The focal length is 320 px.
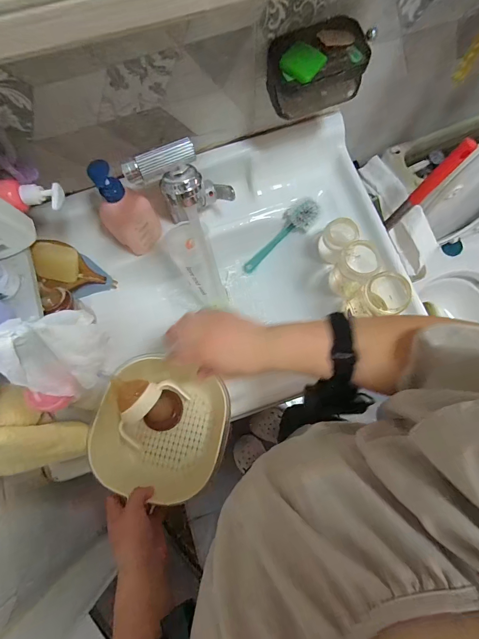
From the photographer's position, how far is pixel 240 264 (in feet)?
2.381

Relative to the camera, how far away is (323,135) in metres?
0.618

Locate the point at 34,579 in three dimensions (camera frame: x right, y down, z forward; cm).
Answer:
(-27.9, 35.4, 43.4)

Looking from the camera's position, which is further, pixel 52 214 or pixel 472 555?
pixel 52 214

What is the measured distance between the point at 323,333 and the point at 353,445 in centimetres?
13.6

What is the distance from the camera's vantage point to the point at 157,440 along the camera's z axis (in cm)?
51.7

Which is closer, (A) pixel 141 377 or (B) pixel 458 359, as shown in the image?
(B) pixel 458 359

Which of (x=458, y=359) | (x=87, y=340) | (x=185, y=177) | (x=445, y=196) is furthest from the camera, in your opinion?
(x=445, y=196)

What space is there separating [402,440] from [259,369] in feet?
0.605

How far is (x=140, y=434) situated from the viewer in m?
0.517

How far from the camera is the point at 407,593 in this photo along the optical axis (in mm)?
163

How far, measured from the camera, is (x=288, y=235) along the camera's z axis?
67.7 centimetres

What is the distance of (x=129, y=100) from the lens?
0.467m

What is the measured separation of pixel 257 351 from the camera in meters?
0.380

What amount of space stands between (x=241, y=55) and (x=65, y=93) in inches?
9.97

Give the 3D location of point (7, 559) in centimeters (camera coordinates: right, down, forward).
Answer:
(-29.6, 30.6, 40.6)

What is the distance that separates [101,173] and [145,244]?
0.536 ft

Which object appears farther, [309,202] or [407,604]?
[309,202]

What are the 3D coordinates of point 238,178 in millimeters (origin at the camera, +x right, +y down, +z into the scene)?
(-2, -284, 642)

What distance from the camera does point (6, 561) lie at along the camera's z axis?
0.404 m

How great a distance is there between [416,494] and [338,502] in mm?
57

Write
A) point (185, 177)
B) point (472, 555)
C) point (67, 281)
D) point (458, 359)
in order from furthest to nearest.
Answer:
point (67, 281)
point (185, 177)
point (458, 359)
point (472, 555)

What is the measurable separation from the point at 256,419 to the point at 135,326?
0.366m
